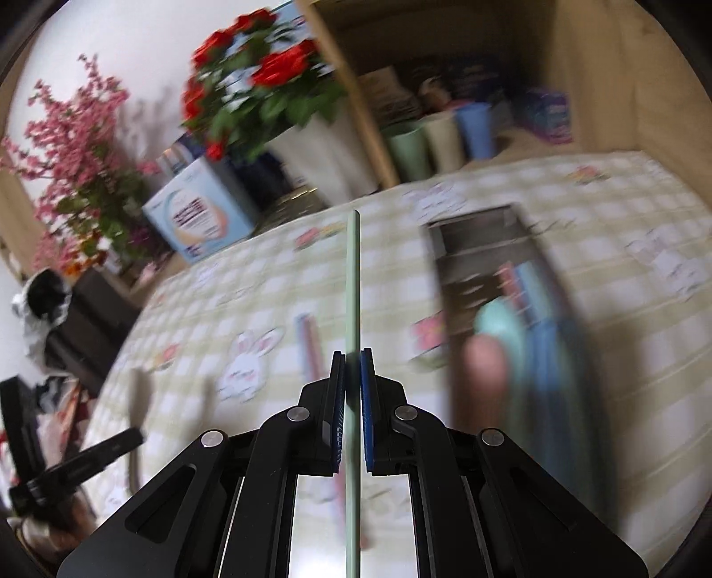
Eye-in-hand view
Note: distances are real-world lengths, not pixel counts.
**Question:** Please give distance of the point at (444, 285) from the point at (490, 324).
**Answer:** 0.074 m

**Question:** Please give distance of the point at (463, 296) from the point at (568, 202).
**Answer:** 0.202 m

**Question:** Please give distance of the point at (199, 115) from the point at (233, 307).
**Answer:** 0.304 m

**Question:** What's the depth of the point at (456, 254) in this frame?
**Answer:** 0.265 m

